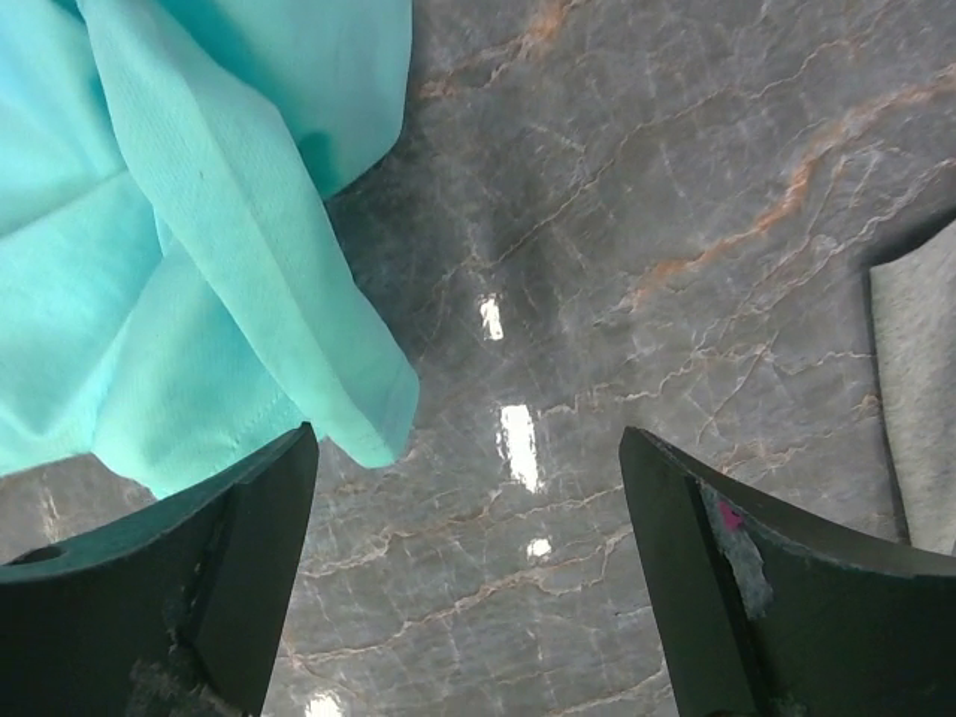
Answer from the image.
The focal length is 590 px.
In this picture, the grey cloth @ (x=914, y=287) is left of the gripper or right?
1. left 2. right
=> 2
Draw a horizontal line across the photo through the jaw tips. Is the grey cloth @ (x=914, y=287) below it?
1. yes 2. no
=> 2
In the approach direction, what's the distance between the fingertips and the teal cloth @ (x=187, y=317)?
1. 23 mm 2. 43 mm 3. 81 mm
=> 2
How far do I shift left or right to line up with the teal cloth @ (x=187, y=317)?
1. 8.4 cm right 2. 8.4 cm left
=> 2
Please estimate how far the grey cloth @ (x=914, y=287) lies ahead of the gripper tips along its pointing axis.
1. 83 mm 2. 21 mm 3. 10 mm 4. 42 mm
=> 1
